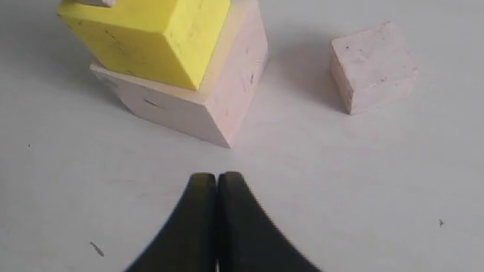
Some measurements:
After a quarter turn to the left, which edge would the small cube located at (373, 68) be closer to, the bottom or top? top
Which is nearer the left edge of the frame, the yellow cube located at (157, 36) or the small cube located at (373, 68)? the yellow cube
